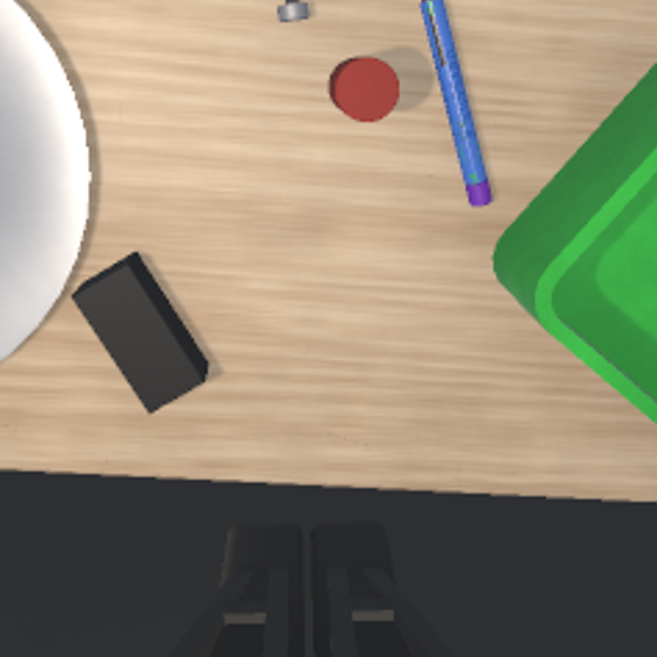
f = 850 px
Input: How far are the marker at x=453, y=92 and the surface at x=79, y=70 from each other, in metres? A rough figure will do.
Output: approx 0.19 metres
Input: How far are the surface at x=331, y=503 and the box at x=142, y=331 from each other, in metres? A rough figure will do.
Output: approx 0.68 metres
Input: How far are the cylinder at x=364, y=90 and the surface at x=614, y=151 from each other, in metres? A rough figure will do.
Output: approx 0.12 metres
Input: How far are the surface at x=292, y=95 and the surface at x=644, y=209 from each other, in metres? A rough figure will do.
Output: approx 0.19 metres
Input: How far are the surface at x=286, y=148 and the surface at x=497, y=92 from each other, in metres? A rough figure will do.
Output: approx 0.11 metres
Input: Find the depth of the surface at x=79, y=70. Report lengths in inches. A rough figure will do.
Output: 16 inches or so.
